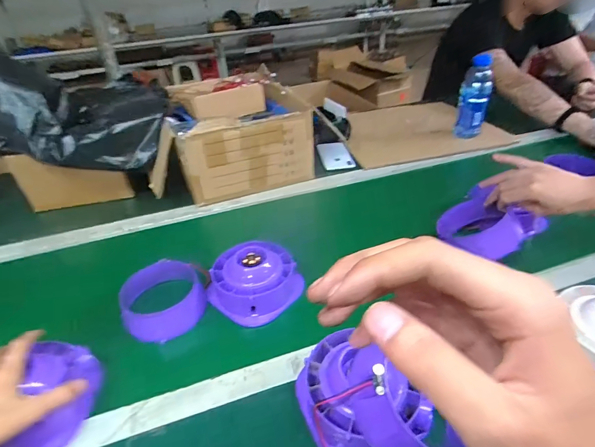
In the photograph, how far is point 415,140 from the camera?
3.568ft

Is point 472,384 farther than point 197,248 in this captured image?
No

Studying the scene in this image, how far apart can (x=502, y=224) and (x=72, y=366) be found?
65.6cm

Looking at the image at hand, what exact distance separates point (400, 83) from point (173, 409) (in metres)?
2.419

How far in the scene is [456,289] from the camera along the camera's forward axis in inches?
5.30

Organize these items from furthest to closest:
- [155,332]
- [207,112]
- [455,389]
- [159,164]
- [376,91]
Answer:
[376,91]
[207,112]
[159,164]
[155,332]
[455,389]

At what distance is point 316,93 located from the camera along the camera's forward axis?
166.6 cm

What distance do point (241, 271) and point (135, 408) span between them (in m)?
0.221

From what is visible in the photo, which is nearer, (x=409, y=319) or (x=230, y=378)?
(x=409, y=319)

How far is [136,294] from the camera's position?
53.1 centimetres

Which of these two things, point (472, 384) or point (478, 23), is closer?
point (472, 384)

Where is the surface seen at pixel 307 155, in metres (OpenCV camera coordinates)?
(0.024, -0.160, 0.827)

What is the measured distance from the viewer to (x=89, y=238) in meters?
0.739

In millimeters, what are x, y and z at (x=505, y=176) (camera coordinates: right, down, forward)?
(331, -75, 561)

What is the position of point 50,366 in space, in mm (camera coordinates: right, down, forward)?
(-297, 172, 426)

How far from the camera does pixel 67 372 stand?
431 mm

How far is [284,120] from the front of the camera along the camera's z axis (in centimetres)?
73.9

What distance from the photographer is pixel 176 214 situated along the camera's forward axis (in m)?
0.792

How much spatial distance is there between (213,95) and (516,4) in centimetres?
106.8

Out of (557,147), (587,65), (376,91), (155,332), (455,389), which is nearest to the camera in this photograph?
(455,389)

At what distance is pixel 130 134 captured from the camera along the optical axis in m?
0.725

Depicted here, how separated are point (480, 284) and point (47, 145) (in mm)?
772

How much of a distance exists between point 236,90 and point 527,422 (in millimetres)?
852
